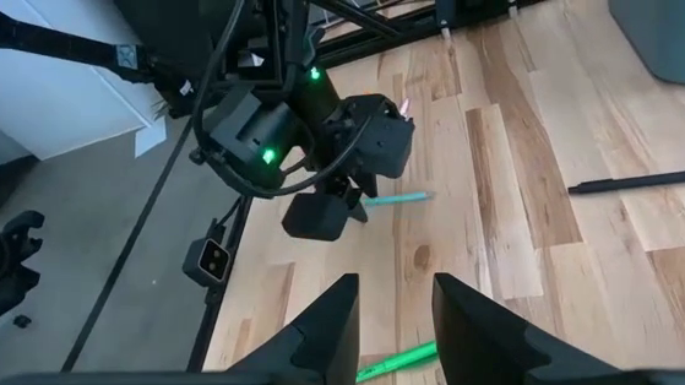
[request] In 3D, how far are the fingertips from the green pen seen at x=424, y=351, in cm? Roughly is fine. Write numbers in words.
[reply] twenty-six centimetres
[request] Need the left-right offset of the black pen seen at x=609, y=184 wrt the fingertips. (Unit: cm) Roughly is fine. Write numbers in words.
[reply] right twenty-three centimetres
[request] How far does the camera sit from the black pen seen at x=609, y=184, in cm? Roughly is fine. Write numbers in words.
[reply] thirty-nine centimetres
